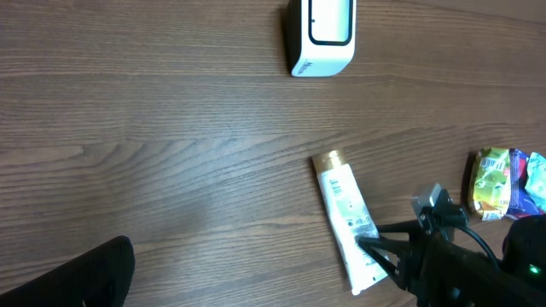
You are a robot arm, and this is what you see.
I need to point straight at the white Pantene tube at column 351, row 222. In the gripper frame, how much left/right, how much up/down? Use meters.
Right 0.110 meters / down 0.188 meters
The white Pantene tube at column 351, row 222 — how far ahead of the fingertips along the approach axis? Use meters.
0.241 meters
